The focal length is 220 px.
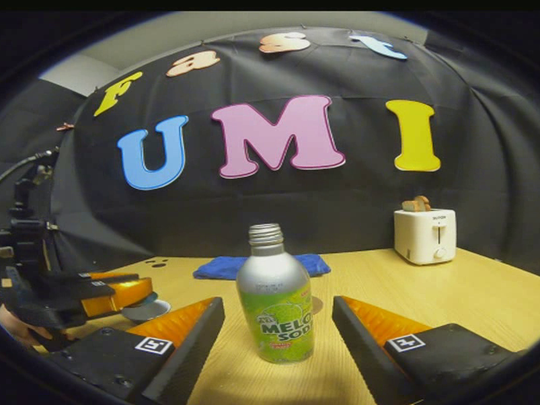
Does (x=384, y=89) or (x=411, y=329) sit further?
(x=384, y=89)

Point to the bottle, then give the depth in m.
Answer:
(275,305), 0.156 m

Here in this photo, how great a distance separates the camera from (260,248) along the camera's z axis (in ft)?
0.57

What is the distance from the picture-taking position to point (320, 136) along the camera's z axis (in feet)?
1.99

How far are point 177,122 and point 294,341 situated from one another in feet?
2.44

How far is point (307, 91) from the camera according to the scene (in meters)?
0.59

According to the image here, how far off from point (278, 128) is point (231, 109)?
6.81 inches

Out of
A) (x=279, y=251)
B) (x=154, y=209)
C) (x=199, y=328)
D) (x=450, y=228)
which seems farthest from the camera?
(x=154, y=209)

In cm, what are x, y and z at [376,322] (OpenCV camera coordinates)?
(6.2, 7.7, 9.2)

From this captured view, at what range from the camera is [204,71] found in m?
0.62

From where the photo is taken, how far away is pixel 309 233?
66.4 cm

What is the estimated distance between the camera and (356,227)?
2.099 ft

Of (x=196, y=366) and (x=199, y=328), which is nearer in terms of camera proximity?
(x=196, y=366)

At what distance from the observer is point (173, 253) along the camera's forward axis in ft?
2.43

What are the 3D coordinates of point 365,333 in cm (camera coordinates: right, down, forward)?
(5.0, 7.6, 8.1)

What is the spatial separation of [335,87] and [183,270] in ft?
2.76

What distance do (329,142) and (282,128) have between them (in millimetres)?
148

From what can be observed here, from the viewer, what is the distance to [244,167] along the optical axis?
64.3 centimetres

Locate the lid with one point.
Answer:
(147,307)
